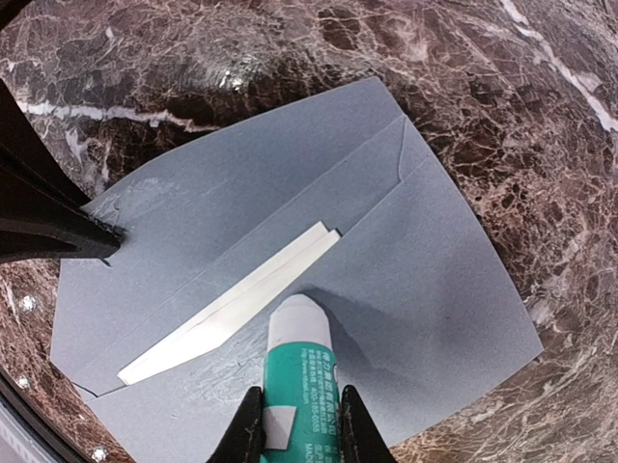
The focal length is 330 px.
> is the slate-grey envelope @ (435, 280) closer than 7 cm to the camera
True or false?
False
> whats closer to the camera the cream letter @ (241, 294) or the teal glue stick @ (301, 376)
The closer one is the teal glue stick.
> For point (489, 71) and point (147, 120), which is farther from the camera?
point (147, 120)
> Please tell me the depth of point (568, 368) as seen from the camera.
Looks like 10.4 cm.
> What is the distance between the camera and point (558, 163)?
Approximately 9.6 cm.
